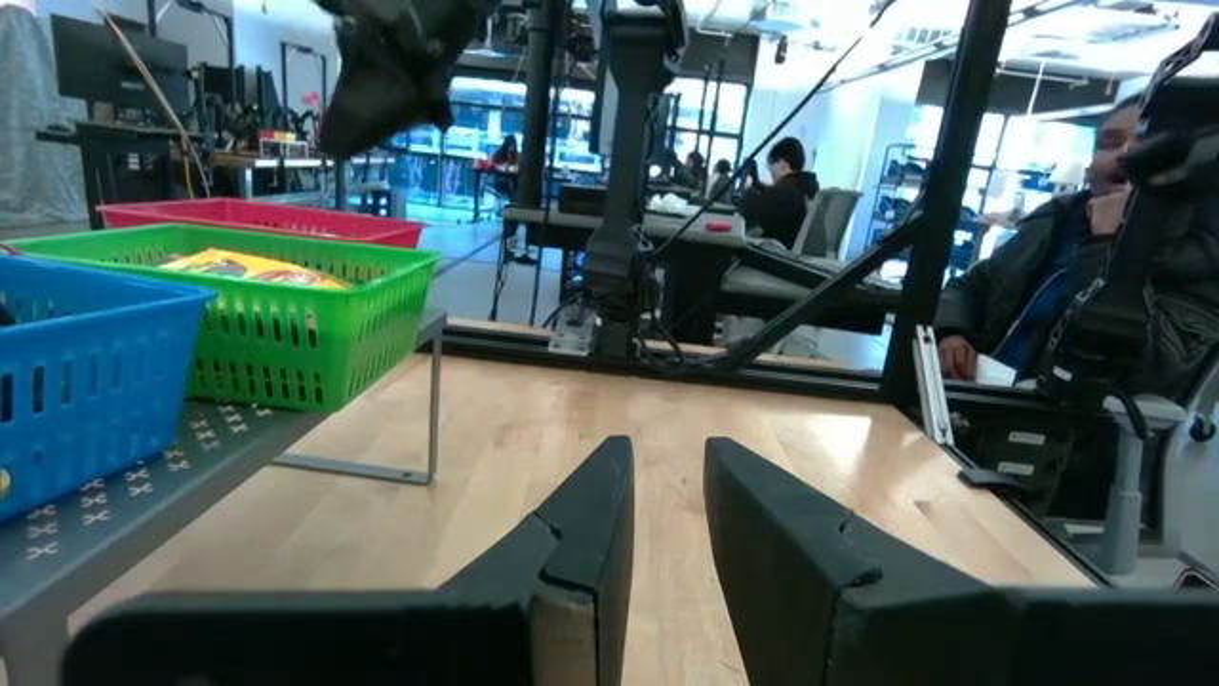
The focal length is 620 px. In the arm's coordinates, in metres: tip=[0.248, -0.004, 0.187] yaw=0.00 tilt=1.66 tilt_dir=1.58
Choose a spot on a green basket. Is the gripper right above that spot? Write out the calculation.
Green basket: at (298, 343)
Where the gripper would land: below the picture
Error right in the picture ≈ -0.138 m
Error up in the picture ≈ 0.143 m
Picture right, in the arm's axes = (cos(yaw), sin(yaw)) = (cos(0.00), sin(0.00)) = (1.000, 0.000)
Picture up, in the arm's axes = (-sin(yaw), cos(yaw)) = (0.000, 1.000)
Move = error right · picture right + error up · picture up = -0.138 · (1.000, 0.000) + 0.143 · (0.000, 1.000) = (-0.138, 0.143) m
New position = tip + move = (0.248, -0.004) + (-0.138, 0.143) = (0.110, 0.139) m
Distance to move = √((-0.138)² + 0.143²) = 0.199 m
Lined up (within 0.02 m)? 0.199 ≥ 0.02, so no
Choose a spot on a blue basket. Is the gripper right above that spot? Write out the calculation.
Blue basket: at (99, 342)
Where the gripper would land: below the picture
Error right in the picture ≈ -0.159 m
Error up in the picture ≈ 0.070 m
Picture right, in the arm's axes = (cos(yaw), sin(yaw)) = (cos(0.00), sin(0.00)) = (1.000, 0.000)
Picture up, in the arm's axes = (-sin(yaw), cos(yaw)) = (0.000, 1.000)
Move = error right · picture right + error up · picture up = -0.159 · (1.000, 0.000) + 0.070 · (0.000, 1.000) = (-0.159, 0.070) m
New position = tip + move = (0.248, -0.004) + (-0.159, 0.070) = (0.089, 0.066) m
Distance to move = √((-0.159)² + 0.070²) = 0.174 m
Lined up (within 0.02 m)? 0.174 ≥ 0.02, so no
